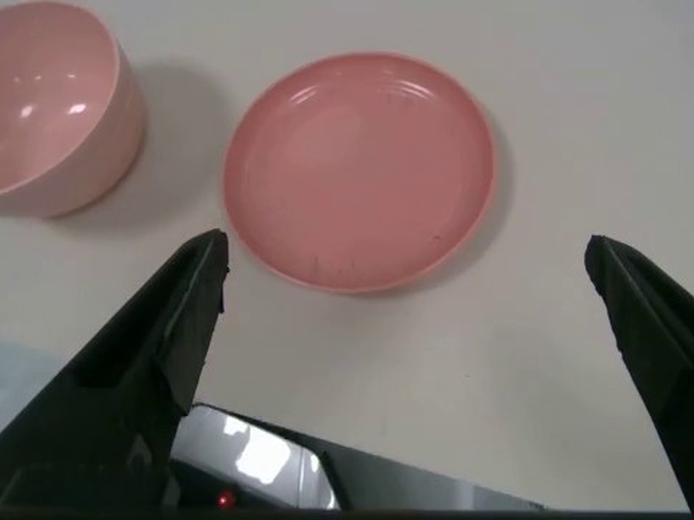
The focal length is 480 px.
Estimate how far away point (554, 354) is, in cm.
26.7
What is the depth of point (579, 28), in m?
0.356
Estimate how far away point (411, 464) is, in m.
0.254
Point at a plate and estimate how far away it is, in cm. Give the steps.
Location: (357, 168)
Opposite edges: (223, 172), (496, 172)
Span in the image = 496 - 223 = 273 px
Physical span ≈ 18.0 cm
Distance from the camera = focal length · physical span / span in the image = 480 · 18.0 / 273 = 31.6 cm
